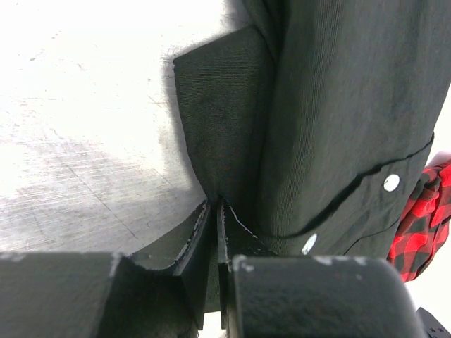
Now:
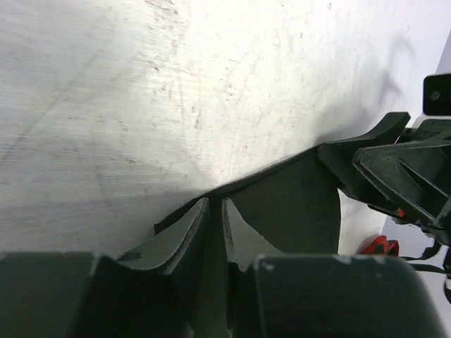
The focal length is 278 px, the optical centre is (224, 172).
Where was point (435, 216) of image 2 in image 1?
out of view
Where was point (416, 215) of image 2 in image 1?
out of view
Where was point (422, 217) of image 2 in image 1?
out of view
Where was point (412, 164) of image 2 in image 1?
out of view
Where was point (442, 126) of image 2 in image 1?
out of view
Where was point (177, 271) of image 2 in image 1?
on the gripper
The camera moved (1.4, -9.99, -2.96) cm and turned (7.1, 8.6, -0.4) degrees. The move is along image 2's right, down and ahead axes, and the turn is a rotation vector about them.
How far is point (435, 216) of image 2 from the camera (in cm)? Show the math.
Match in image 1: out of view, so can't triangulate
Estimated depth ≈ 20.7 cm
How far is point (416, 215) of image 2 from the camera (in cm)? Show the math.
Match in image 1: out of view, so can't triangulate
Estimated depth ≈ 20.9 cm
